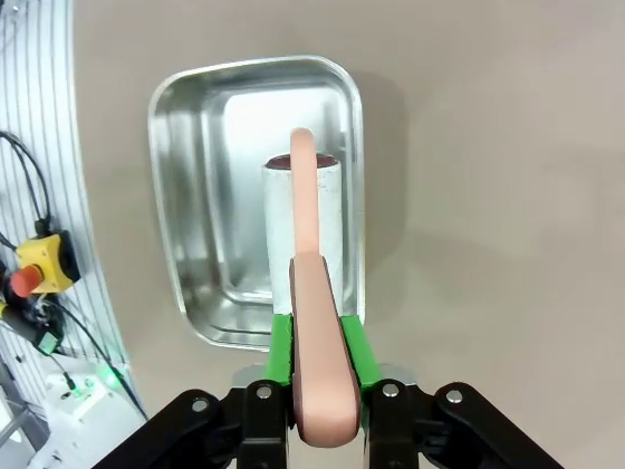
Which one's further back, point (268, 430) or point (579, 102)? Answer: point (579, 102)
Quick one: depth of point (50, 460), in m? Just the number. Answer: 0.440
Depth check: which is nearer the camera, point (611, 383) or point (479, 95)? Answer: point (479, 95)
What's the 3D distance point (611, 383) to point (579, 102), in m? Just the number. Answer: 0.255
